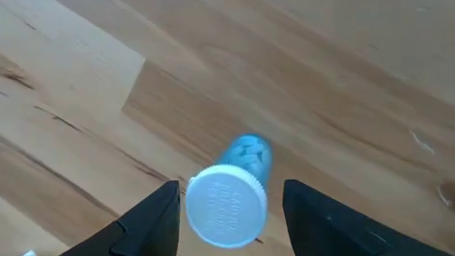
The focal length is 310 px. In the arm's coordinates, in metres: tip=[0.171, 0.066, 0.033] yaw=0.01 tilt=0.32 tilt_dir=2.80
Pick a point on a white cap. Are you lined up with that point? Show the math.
White cap: at (225, 192)
Going straight down, the gripper lands at: (237, 191)
Error right in the image: about -0.001 m
Error up in the image: about 0.006 m
Image right, in the arm's axes = (cos(yaw), sin(yaw)) = (cos(0.01), sin(0.01)) = (1.000, 0.010)
Image up, in the arm's axes = (-sin(yaw), cos(yaw)) = (-0.010, 1.000)
Move = error right * image right + error up * image up = -0.001 * (1.000, 0.010) + 0.006 * (-0.010, 1.000) = (-0.001, 0.006) m
Target = tip + move = (0.171, 0.066) + (-0.001, 0.006) = (0.170, 0.072) m
Distance to move = sqrt((-0.001)^2 + 0.006^2) = 0.006 m
Lined up (within 0.02 m)? 0.006 < 0.02, so yes
